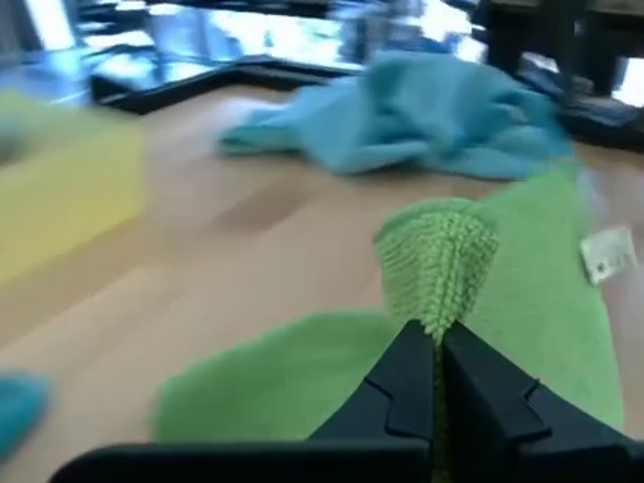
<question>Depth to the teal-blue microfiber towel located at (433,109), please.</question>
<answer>43.5 cm</answer>
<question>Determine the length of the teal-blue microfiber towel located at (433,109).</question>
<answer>29.0 cm</answer>
